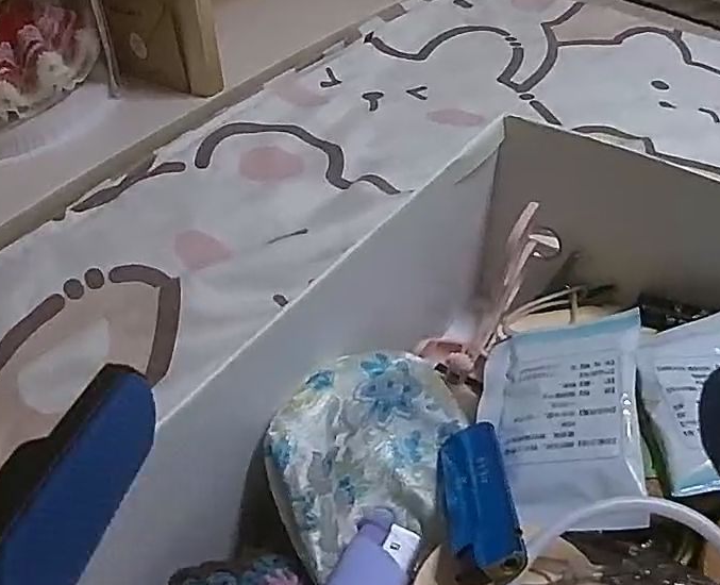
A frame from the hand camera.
Operator: Which would the camera see as farther away: the surface at 32,393 or the surface at 29,221? Return JSON.
Robot: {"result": "surface at 29,221"}
Operator: Which is the more faraway one, the surface at 388,130 or the surface at 148,207? Return JSON.
Robot: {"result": "surface at 388,130"}
Operator: Is the surface at 675,350 less than 0.1 m out from the lens? Return JSON.
Robot: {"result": false}
Operator: If you stretched a string from the surface at 32,393 straight to the surface at 148,207, how long would it be in metres? Return JSON.
Robot: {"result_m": 0.153}
Operator: depth from camera for the surface at 65,46
(in metres) Return JSON.
Robot: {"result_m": 0.466}
Operator: Tell me how far into the scene the surface at 64,366 sits, measured from the camera. (in metres) Return JSON.
Robot: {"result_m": 0.314}
Operator: What is the distance between the surface at 388,130 and the surface at 64,366, measured point to point in metres? Return JSON.
Robot: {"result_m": 0.308}
Operator: I'm wondering how far the surface at 675,350 is from the surface at 65,46. (in metres) Return JSON.
Robot: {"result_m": 0.484}
